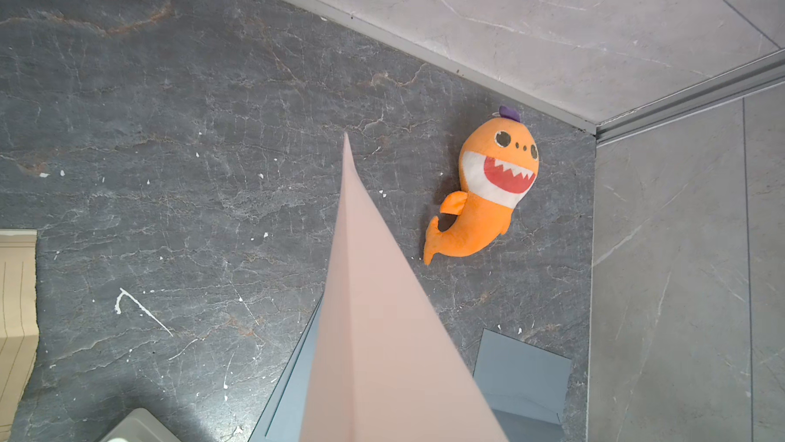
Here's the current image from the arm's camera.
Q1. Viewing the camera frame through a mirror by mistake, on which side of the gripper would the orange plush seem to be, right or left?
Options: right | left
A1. left

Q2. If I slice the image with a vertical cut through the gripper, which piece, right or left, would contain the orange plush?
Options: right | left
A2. right

